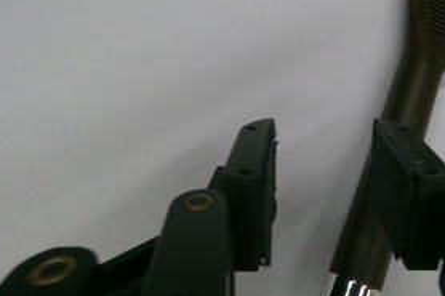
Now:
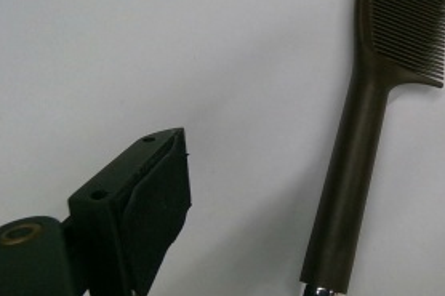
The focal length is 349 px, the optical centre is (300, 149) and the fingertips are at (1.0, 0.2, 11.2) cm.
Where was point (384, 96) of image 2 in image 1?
[437, 78]
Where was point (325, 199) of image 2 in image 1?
[365, 184]
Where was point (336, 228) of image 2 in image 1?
[376, 216]
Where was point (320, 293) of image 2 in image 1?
[352, 287]
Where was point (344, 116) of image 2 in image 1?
[392, 94]
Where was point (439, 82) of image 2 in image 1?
out of view
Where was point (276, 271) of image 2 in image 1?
[302, 258]
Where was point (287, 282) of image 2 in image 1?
[314, 271]
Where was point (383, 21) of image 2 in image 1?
out of view
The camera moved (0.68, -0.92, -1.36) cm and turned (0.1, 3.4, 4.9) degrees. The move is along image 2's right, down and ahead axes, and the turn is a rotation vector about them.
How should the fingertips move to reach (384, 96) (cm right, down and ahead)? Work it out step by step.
In image 1: (437, 78)
Lens distortion: small
Without the rotation = (437, 78) rotated by (-0.1, -3.4, -4.9) degrees = (407, 70)
Disparity in y = 70 - 96 = -26 px
Pixels from centre = 70 - 149 = -79 px
Depth = (focal length * move down - pixels from centre * move ahead) / disparity = (349 * (-0.92) - (-79) * (-1.36)) / (-26) = (-321.08 - 107.44) / (-26) = -428.52 / (-26) = 16.5 cm
Right of the camera = (x - centre x) * depth / focal length = (384 - 300) * 16.5 / 349 = 4.0 cm
Down from the camera = (y - centre y) * depth / focal length = (96 - 149) * 16.5 / 349 = -2.5 cm
Offset = (right, down, depth) - fingertips = (4.0, -2.5, 16.5) - (1.0, 0.2, 11.2) = (3.0, -2.7, 5.3) cm
Between the fingers? no
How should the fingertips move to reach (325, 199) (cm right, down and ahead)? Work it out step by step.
In image 1: (365, 184)
Lens distortion: small
Without the rotation = (365, 184) rotated by (-0.1, -3.4, -4.9) degrees = (347, 180)
Disparity in x = 347 - 325 = 22 px
Pixels from centre = 347 - 300 = 47 px
Depth = (focal length * move right - pixels from centre * move ahead) / disparity = (349 * 0.68 - 47 * (-1.36)) / 22 = (237.32 - (-63.92)) / 22 = 301.24 / 22 = 13.7 cm
Right of the camera = (x - centre x) * depth / focal length = (325 - 300) * 13.7 / 349 = 1.0 cm
Down from the camera = (y - centre y) * depth / focal length = (199 - 149) * 13.7 / 349 = 2.0 cm
Offset = (right, down, depth) - fingertips = (1.0, 2.0, 13.7) - (1.0, 0.2, 11.2) = (0.0, 1.8, 2.5) cm
Between the fingers? no
